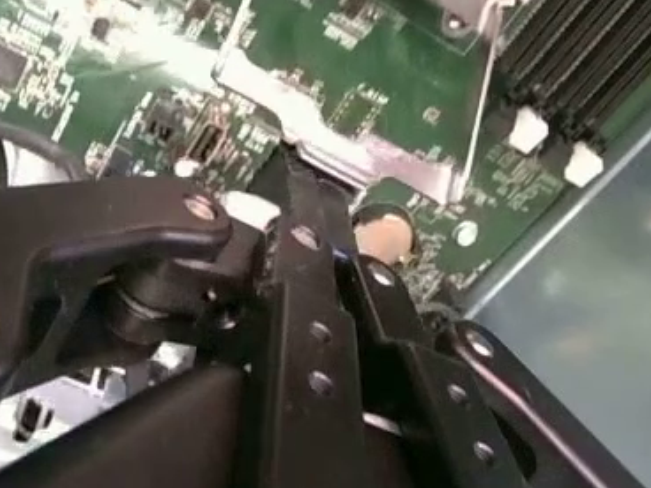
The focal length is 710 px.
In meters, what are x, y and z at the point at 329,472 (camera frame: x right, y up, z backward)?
(0.000, -0.023, -0.070)

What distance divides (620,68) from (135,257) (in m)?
0.15

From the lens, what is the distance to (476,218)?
0.747 feet

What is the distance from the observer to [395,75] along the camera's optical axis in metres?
0.20

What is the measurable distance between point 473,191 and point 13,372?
0.17 m

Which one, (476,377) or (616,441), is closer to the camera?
(476,377)

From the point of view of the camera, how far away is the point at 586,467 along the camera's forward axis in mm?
104

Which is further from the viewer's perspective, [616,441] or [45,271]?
[616,441]

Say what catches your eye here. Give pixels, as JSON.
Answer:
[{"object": "silvery strip", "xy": [338, 152]}]

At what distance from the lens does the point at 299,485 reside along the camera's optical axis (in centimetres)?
6.6

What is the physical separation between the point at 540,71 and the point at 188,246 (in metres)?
0.13

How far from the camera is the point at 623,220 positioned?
20.2 centimetres

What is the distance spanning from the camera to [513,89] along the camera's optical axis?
0.19 meters

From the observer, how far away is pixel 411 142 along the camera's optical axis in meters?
0.21

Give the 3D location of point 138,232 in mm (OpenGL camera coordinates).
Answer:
(-27, 2, -98)

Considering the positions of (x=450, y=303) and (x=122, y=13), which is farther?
(x=450, y=303)

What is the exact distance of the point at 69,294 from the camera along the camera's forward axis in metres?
0.09

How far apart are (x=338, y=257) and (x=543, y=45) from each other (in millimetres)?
98
